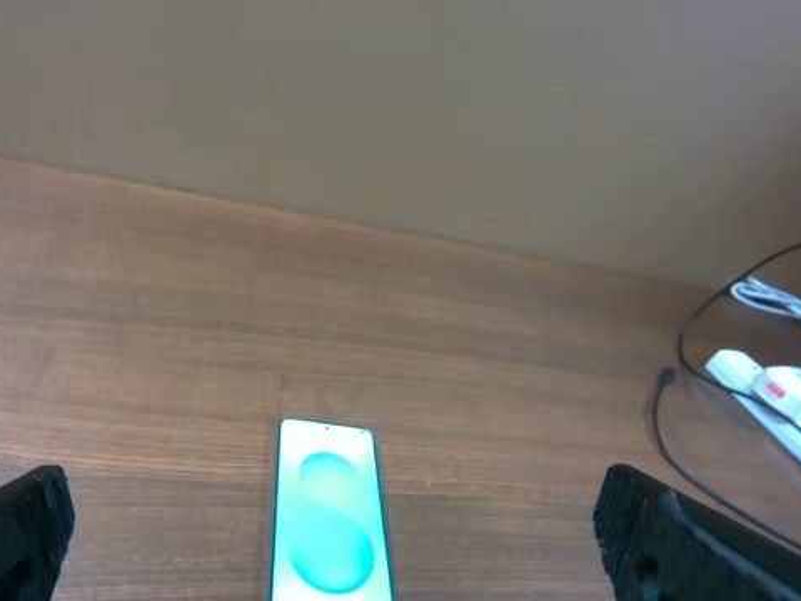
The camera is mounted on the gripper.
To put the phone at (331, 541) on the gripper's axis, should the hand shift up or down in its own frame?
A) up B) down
B
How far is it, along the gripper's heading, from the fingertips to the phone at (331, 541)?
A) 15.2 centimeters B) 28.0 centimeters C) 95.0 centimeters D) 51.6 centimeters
A
